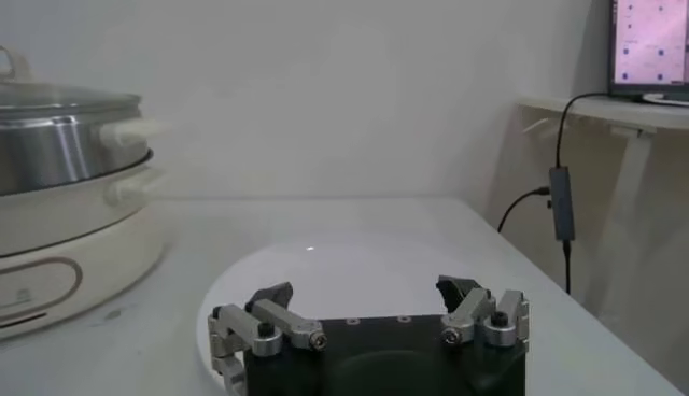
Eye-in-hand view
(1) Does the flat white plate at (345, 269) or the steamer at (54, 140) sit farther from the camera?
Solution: Probably the flat white plate.
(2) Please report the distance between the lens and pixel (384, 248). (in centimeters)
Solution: Roughly 52.5 centimeters.
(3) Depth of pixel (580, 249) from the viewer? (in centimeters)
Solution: 74.3 centimeters from the camera.
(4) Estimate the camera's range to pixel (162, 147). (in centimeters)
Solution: Somewhere near 71.8 centimeters.
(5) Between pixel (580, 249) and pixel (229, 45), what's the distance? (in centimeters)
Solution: That's roughly 81.7 centimeters.
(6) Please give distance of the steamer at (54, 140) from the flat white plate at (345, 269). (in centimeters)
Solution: I'd say 34.8 centimeters.
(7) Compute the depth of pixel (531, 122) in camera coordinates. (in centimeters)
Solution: Depth: 74.0 centimeters.
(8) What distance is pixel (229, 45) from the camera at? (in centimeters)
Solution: 65.9 centimeters, roughly.
